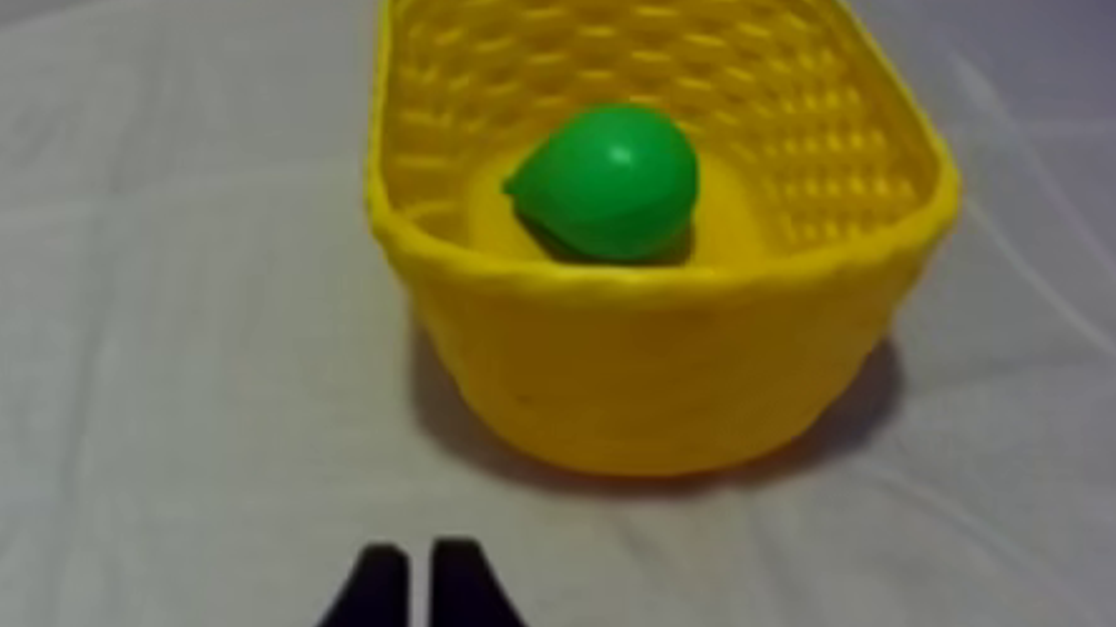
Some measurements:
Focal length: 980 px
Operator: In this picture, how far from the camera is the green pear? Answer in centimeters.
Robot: 36.2 centimetres
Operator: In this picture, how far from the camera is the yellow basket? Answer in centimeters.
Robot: 27.1 centimetres
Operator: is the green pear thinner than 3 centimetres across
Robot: No
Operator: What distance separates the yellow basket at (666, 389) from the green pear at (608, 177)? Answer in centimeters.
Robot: 11.8 centimetres
